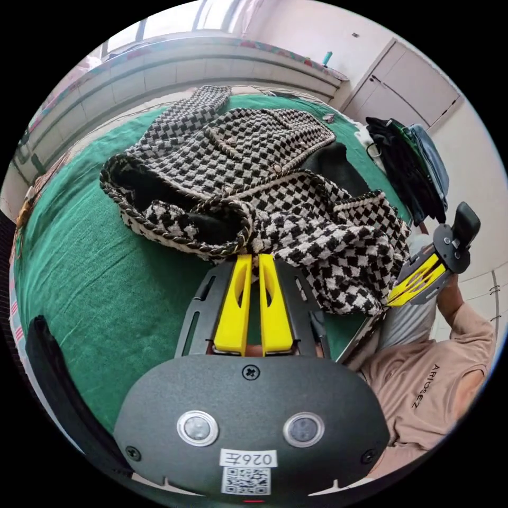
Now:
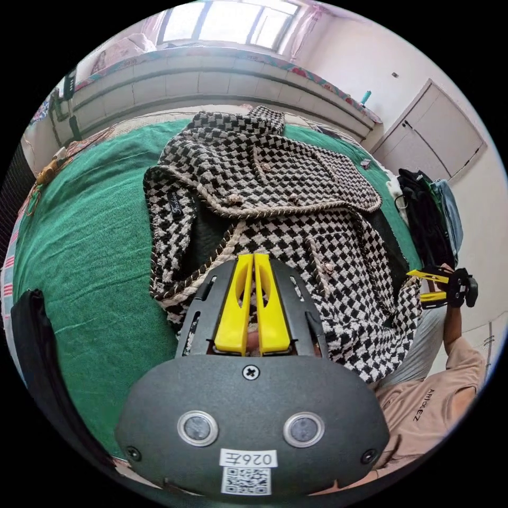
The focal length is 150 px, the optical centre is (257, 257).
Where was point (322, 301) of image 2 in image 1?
hidden
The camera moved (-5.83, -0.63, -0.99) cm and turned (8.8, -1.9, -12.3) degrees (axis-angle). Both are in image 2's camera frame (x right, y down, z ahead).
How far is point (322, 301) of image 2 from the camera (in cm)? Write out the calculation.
In image 1: hidden, so can't triangulate
Depth by eye ≈ 21.0 cm
